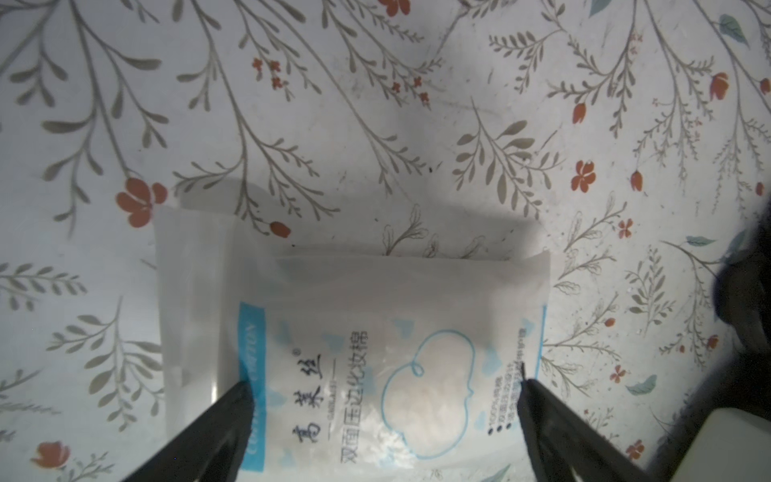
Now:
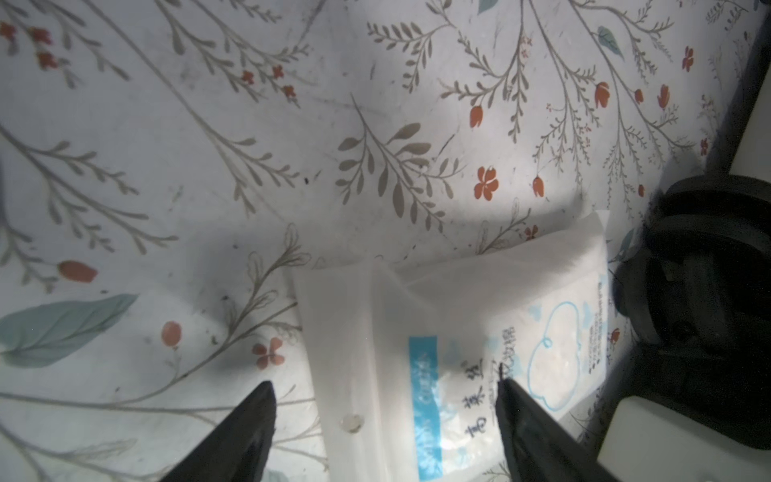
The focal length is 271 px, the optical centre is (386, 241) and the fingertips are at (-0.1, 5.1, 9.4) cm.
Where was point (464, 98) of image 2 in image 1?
[569, 96]
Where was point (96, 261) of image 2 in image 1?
[291, 223]
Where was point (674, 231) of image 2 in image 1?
out of view
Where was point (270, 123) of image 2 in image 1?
[408, 123]
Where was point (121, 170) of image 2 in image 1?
[310, 159]
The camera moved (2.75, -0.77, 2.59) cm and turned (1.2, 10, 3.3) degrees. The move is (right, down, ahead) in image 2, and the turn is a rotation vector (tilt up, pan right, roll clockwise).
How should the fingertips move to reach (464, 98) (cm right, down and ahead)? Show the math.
Match in image 1: (569, 96)
Lens distortion: small
Without the rotation = (569, 96) rotated by (-1.2, -10, -3.3) degrees = (498, 108)
Parallax in x = 498 - 464 = 34 px
Pixels from centre = 498 - 386 = 112 px
Depth = (focal length * move right - pixels from centre * move ahead) / parallax = (271 * 2.75 - 112 * 2.59) / 34 = (745.25 - 290.08) / 34 = 455.17 / 34 = 13.4 cm
Right of the camera ≈ 3.9 cm
Down from the camera ≈ -6.6 cm
From the fingertips = (right, down, depth) - fingertips = (3.9, -6.6, 13.4) - (-0.1, 5.1, 9.4) = (4.0, -11.7, 4.0) cm
Between the fingers? no
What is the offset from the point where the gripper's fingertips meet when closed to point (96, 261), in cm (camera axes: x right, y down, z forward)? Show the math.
Match in image 1: (291, 223)
Lens distortion: small
Without the rotation = (291, 223) rotated by (-1.2, -10, -3.3) degrees = (233, 235)
Parallax in x = 233 - 96 = 137 px
Pixels from centre = 233 - 386 = -153 px
Depth = (focal length * move right - pixels from centre * move ahead) / parallax = (271 * 2.75 - (-153) * 2.59) / 137 = (745.25 - (-396.27)) / 137 = 1141.52 / 137 = 8.3 cm
Right of the camera = (x - centre x) * depth / focal length = (96 - 386) * 8.3 / 271 = -8.9 cm
Down from the camera = (y - centre y) * depth / focal length = (261 - 241) * 8.3 / 271 = 0.6 cm
From the fingertips = (right, down, depth) - fingertips = (-8.9, 0.6, 8.3) - (-0.1, 5.1, 9.4) = (-8.8, -4.5, -1.1) cm
Between the fingers? no
